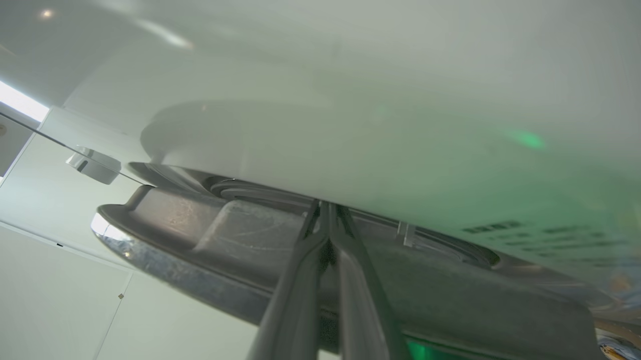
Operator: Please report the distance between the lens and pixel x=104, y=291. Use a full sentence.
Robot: Pixel x=104, y=291 sits 96.6 centimetres from the camera.
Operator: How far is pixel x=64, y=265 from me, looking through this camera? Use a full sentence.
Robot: Along the camera's viewing axis, pixel x=64, y=265 is 95.3 centimetres out.
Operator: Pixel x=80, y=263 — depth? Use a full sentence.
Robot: The estimated depth of pixel x=80, y=263 from the camera is 96.8 centimetres.
